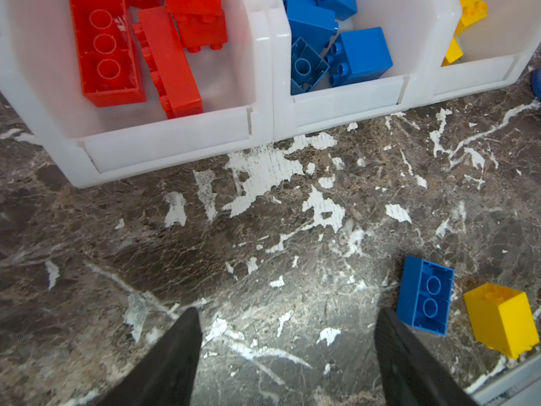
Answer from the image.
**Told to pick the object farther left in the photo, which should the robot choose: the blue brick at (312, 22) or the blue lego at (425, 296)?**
the blue brick

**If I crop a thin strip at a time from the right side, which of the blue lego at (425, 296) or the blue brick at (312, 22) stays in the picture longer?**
the blue brick

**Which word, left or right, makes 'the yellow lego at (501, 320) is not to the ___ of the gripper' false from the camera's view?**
right

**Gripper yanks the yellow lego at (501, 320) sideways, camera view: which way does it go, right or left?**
left

